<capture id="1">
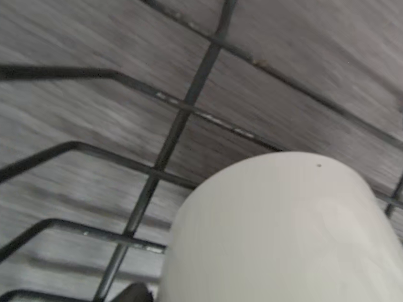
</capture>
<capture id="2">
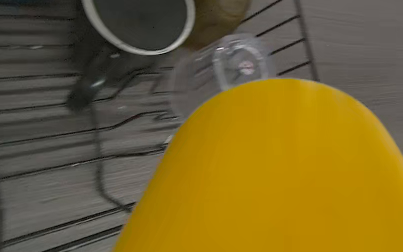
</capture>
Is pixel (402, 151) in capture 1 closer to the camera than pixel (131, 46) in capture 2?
Yes

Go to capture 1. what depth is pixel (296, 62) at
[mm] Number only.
143

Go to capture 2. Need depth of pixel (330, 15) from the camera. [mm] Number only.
545

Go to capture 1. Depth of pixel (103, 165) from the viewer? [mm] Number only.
145

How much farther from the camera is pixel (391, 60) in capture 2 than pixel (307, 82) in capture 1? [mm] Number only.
454

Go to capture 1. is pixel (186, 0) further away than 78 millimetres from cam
Yes

